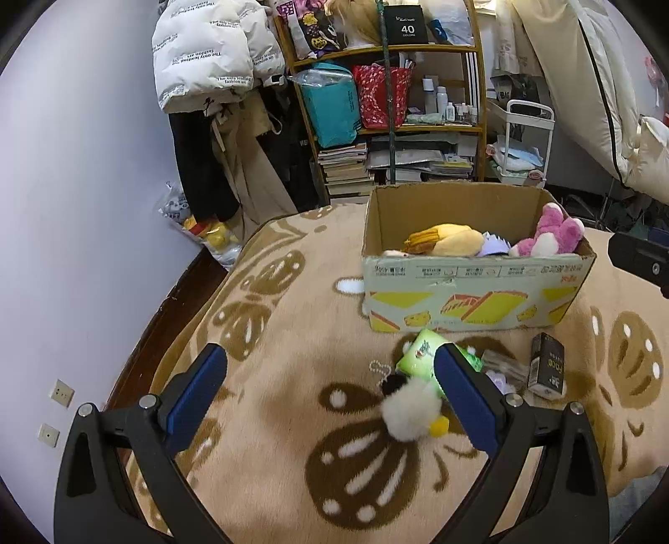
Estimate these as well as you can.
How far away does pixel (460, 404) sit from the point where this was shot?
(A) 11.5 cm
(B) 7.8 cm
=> (B) 7.8 cm
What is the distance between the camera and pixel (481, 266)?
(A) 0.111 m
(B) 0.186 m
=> (B) 0.186 m
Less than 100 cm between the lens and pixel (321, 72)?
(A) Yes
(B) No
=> (A) Yes
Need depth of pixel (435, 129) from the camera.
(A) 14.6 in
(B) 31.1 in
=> (B) 31.1 in
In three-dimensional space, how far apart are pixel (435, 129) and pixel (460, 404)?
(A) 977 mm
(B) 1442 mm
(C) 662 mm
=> (A) 977 mm
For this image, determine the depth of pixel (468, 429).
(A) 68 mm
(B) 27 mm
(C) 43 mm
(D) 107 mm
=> (A) 68 mm
